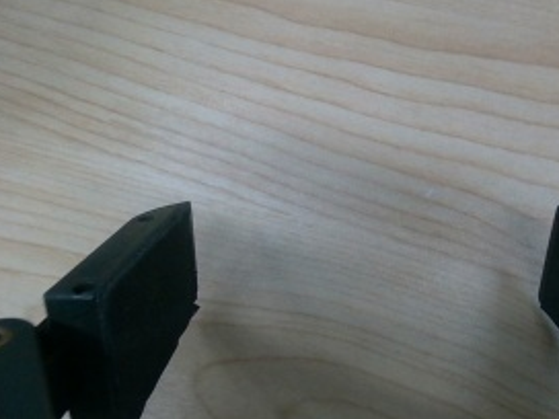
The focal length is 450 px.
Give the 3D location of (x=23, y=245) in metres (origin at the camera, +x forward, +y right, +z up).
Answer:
(0.124, -0.067, -0.009)

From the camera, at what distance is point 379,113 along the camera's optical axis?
129mm

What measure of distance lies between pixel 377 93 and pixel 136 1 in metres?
0.093

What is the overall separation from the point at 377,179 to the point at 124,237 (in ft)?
0.225

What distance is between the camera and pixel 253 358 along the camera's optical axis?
0.104 meters

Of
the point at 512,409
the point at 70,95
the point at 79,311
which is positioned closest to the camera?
the point at 79,311

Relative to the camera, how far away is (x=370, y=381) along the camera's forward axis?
0.098 m

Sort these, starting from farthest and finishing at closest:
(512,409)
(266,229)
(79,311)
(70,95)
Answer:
(70,95)
(266,229)
(512,409)
(79,311)

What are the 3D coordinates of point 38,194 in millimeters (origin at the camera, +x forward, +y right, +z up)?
(131, -67, 4)

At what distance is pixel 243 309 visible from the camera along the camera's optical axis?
0.109 metres

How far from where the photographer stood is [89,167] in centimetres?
13.3

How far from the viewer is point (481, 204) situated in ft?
0.369

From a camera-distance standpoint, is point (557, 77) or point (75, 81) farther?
point (75, 81)

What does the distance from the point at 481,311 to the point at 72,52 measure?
14.8 cm

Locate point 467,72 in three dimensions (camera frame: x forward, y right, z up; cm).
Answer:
(13.2, 5.8, 4.2)

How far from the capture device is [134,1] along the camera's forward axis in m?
0.163

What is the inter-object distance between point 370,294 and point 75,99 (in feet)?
0.355

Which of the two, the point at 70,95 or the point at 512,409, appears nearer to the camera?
the point at 512,409

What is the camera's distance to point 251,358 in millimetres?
104

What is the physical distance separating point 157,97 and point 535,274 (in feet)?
0.387

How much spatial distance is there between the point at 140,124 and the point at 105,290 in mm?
85

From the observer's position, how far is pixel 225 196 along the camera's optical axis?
123 mm

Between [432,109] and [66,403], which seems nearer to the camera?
[66,403]
